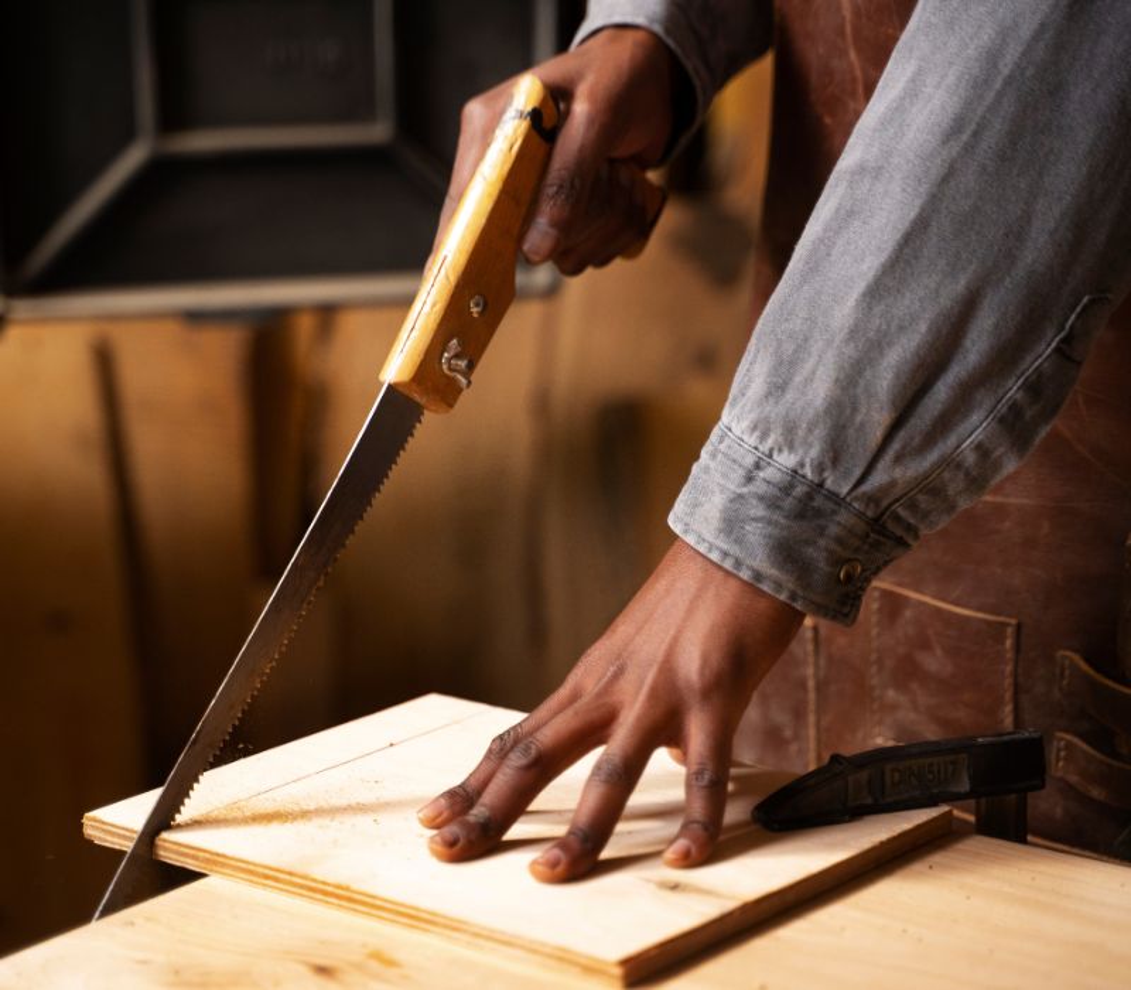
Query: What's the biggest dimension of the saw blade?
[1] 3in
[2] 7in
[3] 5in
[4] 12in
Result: 4
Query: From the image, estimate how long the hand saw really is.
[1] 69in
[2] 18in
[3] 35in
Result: 2
